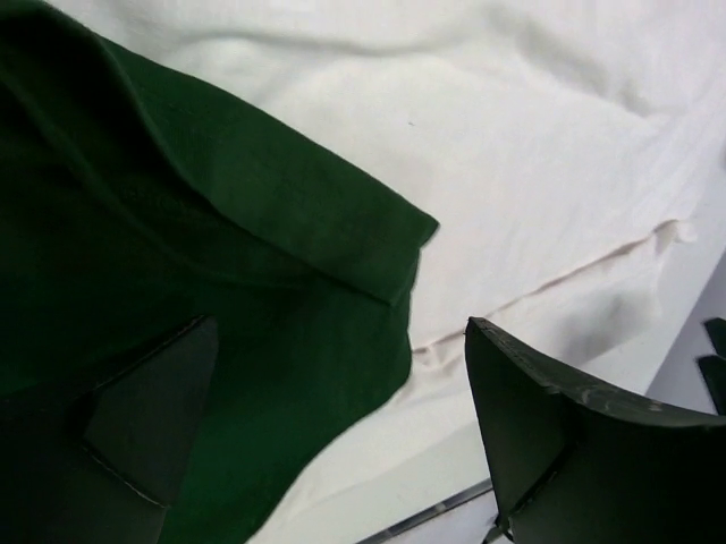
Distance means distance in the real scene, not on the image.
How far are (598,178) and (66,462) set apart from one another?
351 mm

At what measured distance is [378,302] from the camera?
0.743 feet

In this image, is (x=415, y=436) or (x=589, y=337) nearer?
(x=415, y=436)

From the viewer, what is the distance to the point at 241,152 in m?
0.15

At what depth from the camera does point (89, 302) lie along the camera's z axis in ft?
0.49

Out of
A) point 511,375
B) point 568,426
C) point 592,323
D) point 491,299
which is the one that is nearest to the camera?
point 568,426

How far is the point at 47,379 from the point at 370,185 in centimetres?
14.1

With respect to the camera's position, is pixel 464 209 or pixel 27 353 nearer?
pixel 27 353

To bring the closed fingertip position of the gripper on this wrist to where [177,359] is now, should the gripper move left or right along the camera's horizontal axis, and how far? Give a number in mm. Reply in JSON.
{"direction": "left", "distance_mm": 42}

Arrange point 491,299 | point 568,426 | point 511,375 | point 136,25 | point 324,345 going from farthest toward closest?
point 491,299 > point 324,345 > point 136,25 > point 511,375 > point 568,426

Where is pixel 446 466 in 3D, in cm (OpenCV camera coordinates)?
(7.9, 16.4, 38.3)

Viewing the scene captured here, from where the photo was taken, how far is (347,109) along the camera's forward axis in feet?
0.59

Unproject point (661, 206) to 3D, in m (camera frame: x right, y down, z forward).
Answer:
(0.289, -0.065, 0.414)

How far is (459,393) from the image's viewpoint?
338mm

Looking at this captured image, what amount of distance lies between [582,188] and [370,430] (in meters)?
0.22

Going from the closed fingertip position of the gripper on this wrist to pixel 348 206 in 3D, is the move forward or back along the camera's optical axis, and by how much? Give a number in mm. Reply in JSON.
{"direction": "forward", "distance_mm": 39}

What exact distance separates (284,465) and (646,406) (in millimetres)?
212

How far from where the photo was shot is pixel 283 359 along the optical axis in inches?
8.37

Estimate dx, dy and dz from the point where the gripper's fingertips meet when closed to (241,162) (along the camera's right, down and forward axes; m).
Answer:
(-0.033, -0.056, 0.003)

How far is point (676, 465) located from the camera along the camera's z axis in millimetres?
51

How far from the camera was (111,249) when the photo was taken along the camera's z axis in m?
0.15

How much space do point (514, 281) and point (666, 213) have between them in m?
0.23

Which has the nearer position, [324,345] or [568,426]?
[568,426]

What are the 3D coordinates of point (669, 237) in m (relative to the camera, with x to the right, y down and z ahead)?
(0.312, -0.039, 0.436)

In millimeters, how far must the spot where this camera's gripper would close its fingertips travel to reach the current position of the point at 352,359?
95

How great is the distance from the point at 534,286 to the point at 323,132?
0.23m

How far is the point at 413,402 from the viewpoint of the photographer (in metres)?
0.31
